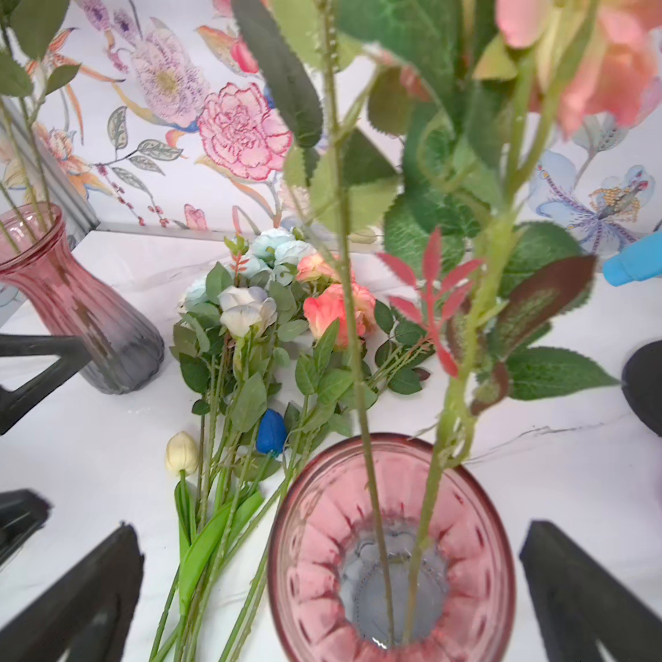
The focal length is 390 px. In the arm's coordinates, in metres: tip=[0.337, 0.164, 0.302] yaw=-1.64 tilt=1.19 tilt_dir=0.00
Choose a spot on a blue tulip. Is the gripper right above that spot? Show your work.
Blue tulip: pixel (270, 432)
Where the gripper would land: (399, 654)
Offset right in the image: about -0.112 m
Offset up in the image: about 0.171 m
Image right, in the arm's axes = (cos(yaw), sin(yaw)) = (cos(-1.64), sin(-1.64)) = (-0.069, -0.998)
Image up, in the arm's axes = (-sin(yaw), cos(yaw)) = (0.998, -0.069)
Move = offset right * image right + offset up * image up = -0.112 * (-0.069, -0.998) + 0.171 * (0.998, -0.069) = (0.178, 0.100) m
Target = tip + move = (0.337, 0.164) + (0.178, 0.100) = (0.515, 0.264) m
Length of the move = sqrt(0.178^2 + 0.100^2) = 0.204 m
Lined up (within 0.02 m)? 0.204 >= 0.02, so no
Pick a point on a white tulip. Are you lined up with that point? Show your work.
White tulip: pixel (182, 452)
Where the gripper would land: (399, 654)
Offset right in the image: about -0.209 m
Offset up in the image: about 0.159 m
Image right, in the arm's axes = (cos(yaw), sin(yaw)) = (cos(-1.64), sin(-1.64)) = (-0.069, -0.998)
Image up, in the arm's axes = (-sin(yaw), cos(yaw)) = (0.998, -0.069)
Move = offset right * image right + offset up * image up = -0.209 * (-0.069, -0.998) + 0.159 * (0.998, -0.069) = (0.173, 0.198) m
Target = tip + move = (0.337, 0.164) + (0.173, 0.198) = (0.510, 0.362) m
Length of the move = sqrt(0.173^2 + 0.198^2) = 0.263 m
Lined up (within 0.02 m)? 0.263 >= 0.02, so no
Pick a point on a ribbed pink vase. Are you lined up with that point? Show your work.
Ribbed pink vase: pixel (77, 305)
Where the gripper would land: (399, 654)
Offset right in the image: about -0.314 m
Offset up in the image: about 0.281 m
Image right, in the arm's axes = (cos(yaw), sin(yaw)) = (cos(-1.64), sin(-1.64)) = (-0.069, -0.998)
Image up, in the arm's axes = (-sin(yaw), cos(yaw)) = (0.998, -0.069)
Move = offset right * image right + offset up * image up = -0.314 * (-0.069, -0.998) + 0.281 * (0.998, -0.069) = (0.302, 0.294) m
Target = tip + move = (0.337, 0.164) + (0.302, 0.294) = (0.639, 0.458) m
Length of the move = sqrt(0.302^2 + 0.294^2) = 0.421 m
Lined up (within 0.02 m)? 0.421 >= 0.02, so no
